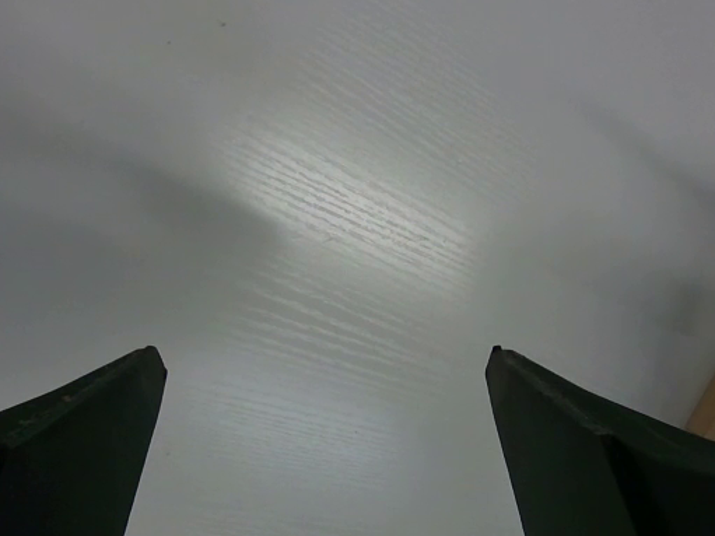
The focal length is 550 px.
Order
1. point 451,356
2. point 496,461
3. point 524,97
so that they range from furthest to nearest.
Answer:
point 496,461
point 451,356
point 524,97

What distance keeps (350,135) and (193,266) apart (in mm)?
86

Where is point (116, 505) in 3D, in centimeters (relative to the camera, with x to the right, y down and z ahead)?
(-5.3, 5.2, 11.6)

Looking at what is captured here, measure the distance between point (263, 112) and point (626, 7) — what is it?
0.19 metres

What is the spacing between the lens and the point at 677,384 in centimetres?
36.2

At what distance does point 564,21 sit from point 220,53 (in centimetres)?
16.0

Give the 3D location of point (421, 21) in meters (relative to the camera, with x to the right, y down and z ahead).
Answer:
(0.027, -0.103, 0.235)

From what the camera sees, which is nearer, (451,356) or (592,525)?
(592,525)

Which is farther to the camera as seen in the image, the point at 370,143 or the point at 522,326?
the point at 522,326

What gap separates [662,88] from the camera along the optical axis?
0.29 m

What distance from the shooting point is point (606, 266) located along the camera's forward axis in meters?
0.31

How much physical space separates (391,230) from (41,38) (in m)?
0.15

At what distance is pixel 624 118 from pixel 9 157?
0.28 m

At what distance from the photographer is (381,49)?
0.23 metres

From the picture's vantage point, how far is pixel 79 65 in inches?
7.56

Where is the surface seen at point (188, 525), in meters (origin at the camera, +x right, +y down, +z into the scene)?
(-0.080, 0.122, 0.253)

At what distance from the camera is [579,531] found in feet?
0.29

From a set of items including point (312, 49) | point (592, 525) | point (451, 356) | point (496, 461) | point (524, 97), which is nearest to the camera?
point (592, 525)

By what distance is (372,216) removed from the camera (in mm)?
248

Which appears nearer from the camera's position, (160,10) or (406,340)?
(160,10)

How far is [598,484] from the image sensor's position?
0.270 ft

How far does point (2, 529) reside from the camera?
0.254 feet

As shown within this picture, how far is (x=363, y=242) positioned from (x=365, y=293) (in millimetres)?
24
